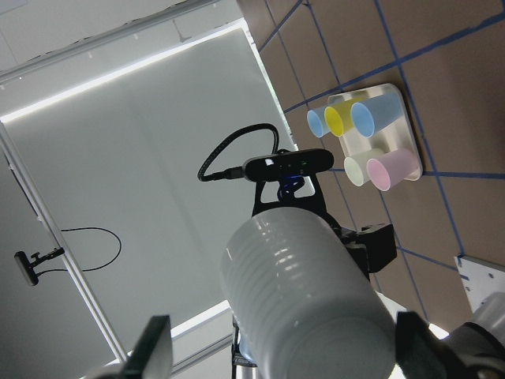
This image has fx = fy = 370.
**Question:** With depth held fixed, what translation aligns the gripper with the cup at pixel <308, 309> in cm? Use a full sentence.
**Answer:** The horizontal and vertical correction to target the cup at pixel <308, 309> is 1.0 centimetres to the right and 1.1 centimetres up.

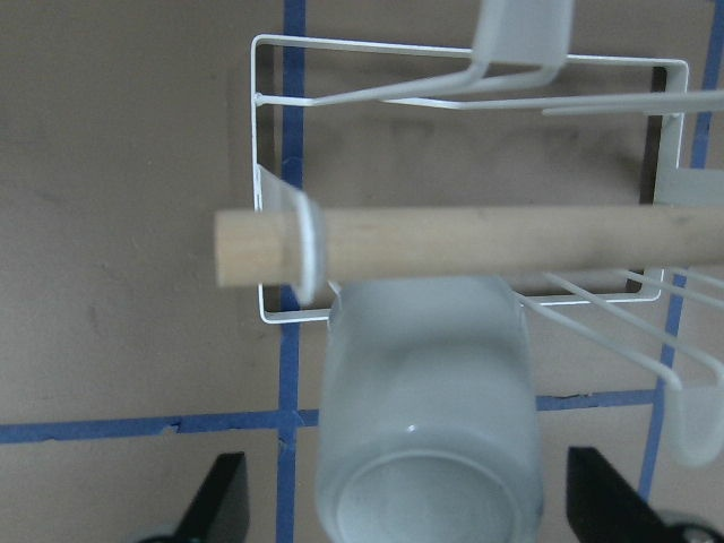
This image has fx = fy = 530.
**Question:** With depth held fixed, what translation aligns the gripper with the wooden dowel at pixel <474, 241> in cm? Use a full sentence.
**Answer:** The horizontal and vertical correction to target the wooden dowel at pixel <474, 241> is 0.8 centimetres to the right and 7.0 centimetres up.

